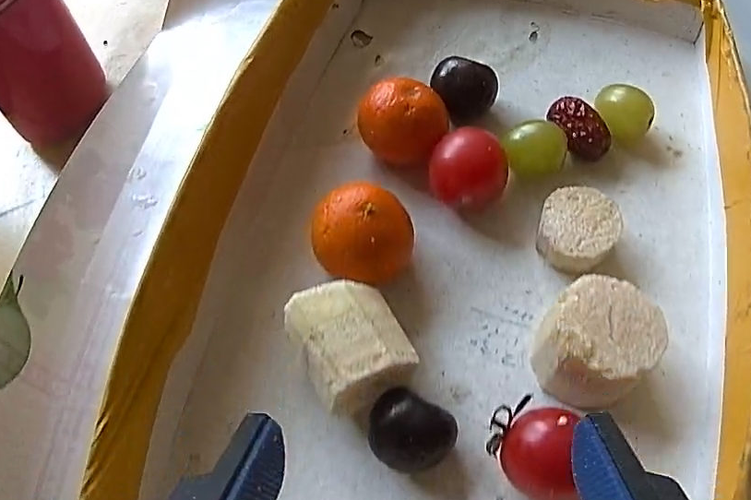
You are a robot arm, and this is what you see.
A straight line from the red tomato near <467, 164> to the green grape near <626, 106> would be 7.8 cm long.
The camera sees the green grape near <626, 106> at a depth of 22.1 cm.
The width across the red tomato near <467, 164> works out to 2.9 cm.
